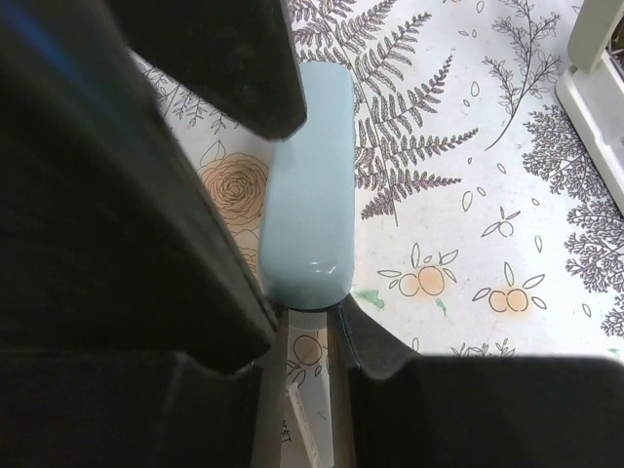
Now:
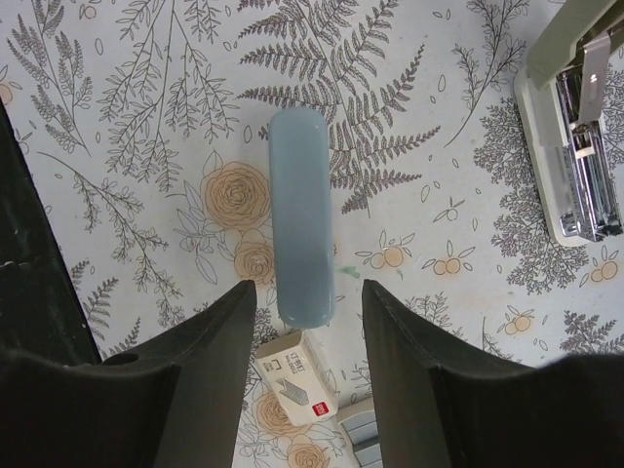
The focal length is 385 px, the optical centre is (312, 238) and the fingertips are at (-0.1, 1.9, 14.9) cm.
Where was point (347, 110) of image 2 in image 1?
[371, 109]
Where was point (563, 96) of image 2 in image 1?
[621, 70]
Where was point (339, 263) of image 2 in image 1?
[357, 284]
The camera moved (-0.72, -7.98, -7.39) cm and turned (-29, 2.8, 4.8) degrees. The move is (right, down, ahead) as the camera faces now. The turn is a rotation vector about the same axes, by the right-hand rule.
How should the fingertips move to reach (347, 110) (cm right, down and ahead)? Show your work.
Same point in image 1: (371, 109)
Lens distortion: small
Corrected for the turn = (371, 109) rotated by (29, -2.8, -4.8) degrees = (346, -187)
Parallax in y = -187 − 110 = -297 px
Pixels from centre = -187 − 238 = -425 px
Depth = (focal length × move down − pixels from centre × move ahead) / parallax = (385 × (-7.98) − (-425) × (-7.39)) / (-297) = (-3072.3 − 3140.75) / (-297) = -6213.05 / (-297) = 20.9 cm
Right of the camera = (x − centre x) × depth / focal length = (347 − 312) × 20.9 / 385 = 1.9 cm
Down from the camera = (y − centre y) × depth / focal length = (110 − 238) × 20.9 / 385 = -6.9 cm
Offset = (right, down, depth) − fingertips = (1.9, -6.9, 20.9) − (-0.1, 1.9, 14.9) = (2.0, -8.8, 6.0) cm
Between the fingers? no
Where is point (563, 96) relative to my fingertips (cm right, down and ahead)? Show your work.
Same point in image 1: (621, 70)
Lens distortion: small
Corrected for the turn = (621, 70) rotated by (29, -2.8, -4.8) degrees = (708, -290)
Parallax in y = -290 − 96 = -386 px
Pixels from centre = -290 − 238 = -528 px
Depth = (focal length × move down − pixels from centre × move ahead) / parallax = (385 × (-7.98) − (-528) × (-7.39)) / (-386) = (-3072.3 − 3901.92) / (-386) = -6974.22 / (-386) = 18.1 cm
Right of the camera ≈ 12.0 cm
Down from the camera ≈ -6.8 cm
Offset = (right, down, depth) − fingertips = (12.0, -6.8, 18.1) − (-0.1, 1.9, 14.9) = (12.1, -8.7, 3.2) cm
Between the fingers? no
